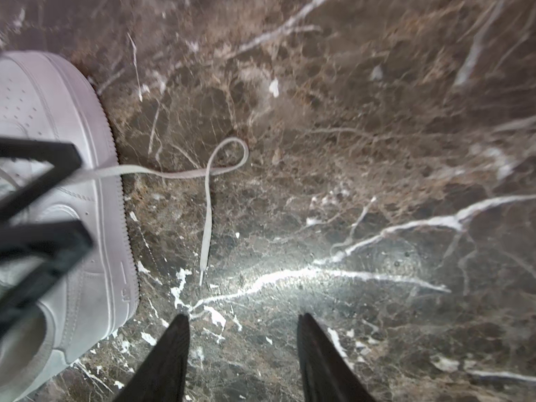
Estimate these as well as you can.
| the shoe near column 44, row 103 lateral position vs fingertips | left 17.2 cm |
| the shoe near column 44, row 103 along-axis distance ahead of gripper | 15.8 cm |
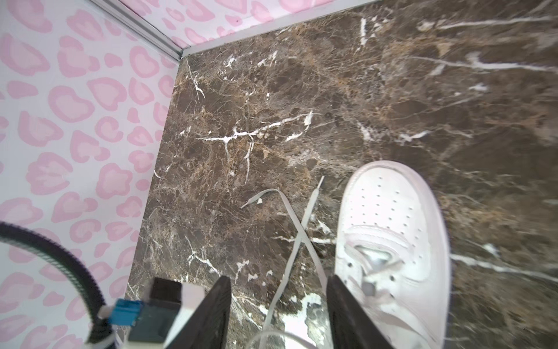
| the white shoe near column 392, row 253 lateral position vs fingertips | right 9.2 cm |
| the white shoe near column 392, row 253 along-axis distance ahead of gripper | 4.9 cm |
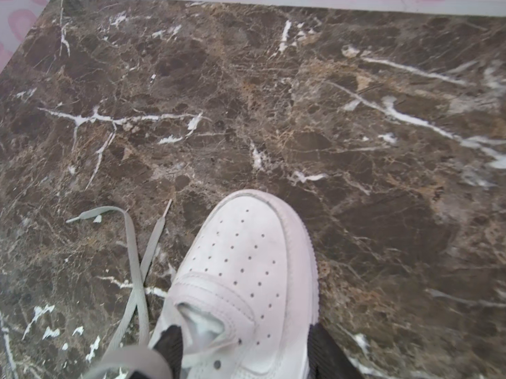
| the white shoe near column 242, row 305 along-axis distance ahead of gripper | 2.7 cm |
